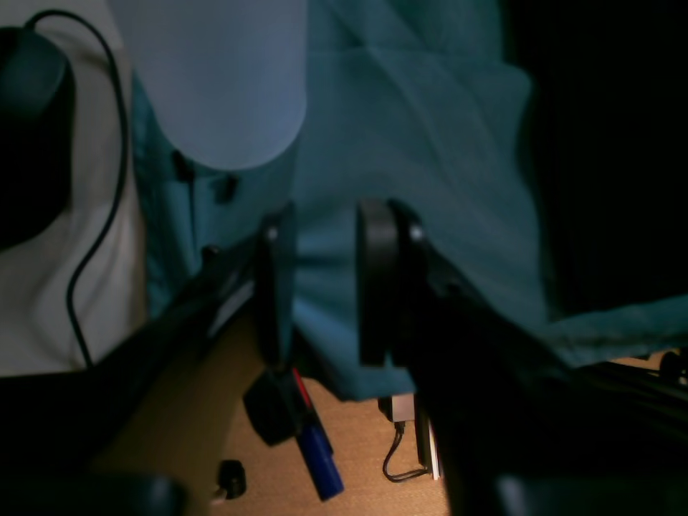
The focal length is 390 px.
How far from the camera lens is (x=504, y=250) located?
243 mm

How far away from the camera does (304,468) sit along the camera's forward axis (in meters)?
0.972

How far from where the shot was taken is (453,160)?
0.235m

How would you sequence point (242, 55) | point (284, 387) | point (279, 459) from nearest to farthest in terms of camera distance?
point (242, 55)
point (284, 387)
point (279, 459)

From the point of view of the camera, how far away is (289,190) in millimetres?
221

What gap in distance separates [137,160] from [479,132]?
0.195m

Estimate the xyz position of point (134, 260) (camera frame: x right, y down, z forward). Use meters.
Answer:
(-0.112, 0.001, 0.205)

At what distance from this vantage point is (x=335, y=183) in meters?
0.225

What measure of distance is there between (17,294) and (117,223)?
0.215 feet

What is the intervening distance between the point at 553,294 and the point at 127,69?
0.286 m

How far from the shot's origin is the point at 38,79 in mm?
192

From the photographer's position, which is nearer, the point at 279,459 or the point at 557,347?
the point at 557,347

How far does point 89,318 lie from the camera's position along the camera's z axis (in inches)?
7.99

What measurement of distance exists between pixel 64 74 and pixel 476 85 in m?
0.229

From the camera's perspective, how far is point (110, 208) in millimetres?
208

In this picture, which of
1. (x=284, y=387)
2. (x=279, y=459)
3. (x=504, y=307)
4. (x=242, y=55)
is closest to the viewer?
(x=242, y=55)

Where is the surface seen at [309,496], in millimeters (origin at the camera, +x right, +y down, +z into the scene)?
(-86, 602, 972)

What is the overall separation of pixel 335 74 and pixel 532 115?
0.124 meters

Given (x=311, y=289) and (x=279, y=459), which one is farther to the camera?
(x=279, y=459)

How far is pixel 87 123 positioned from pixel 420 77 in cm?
19.1

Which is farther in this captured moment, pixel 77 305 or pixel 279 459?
pixel 279 459

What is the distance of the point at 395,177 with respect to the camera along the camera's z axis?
23.0 centimetres

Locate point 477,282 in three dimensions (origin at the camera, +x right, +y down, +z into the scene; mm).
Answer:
(82, 15, 239)
